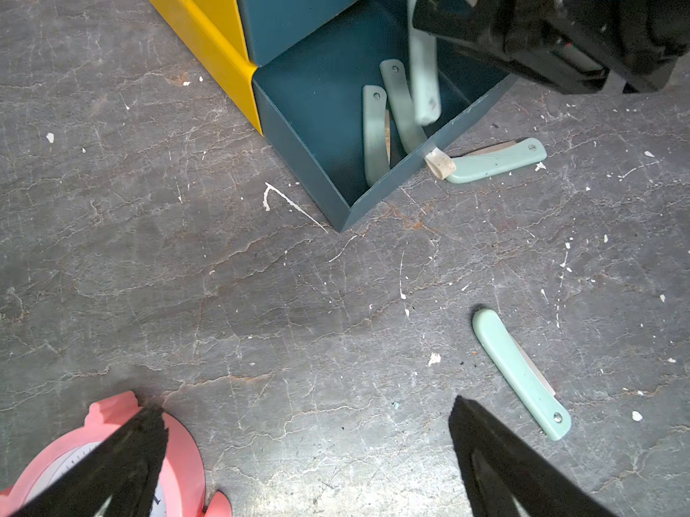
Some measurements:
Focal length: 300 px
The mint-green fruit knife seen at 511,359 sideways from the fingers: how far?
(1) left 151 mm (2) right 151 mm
(2)
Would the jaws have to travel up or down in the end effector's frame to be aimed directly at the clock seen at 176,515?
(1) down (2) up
(1)
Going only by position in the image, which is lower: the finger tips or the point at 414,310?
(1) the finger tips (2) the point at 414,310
(1)
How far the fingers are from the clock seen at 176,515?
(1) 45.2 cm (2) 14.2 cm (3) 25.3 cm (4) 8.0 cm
(2)
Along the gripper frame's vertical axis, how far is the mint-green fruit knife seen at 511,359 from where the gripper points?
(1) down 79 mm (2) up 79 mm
(1)
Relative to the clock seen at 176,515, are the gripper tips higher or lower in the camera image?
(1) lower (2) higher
(2)
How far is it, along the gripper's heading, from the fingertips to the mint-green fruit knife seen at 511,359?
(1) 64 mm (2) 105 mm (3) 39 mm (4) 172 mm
(2)
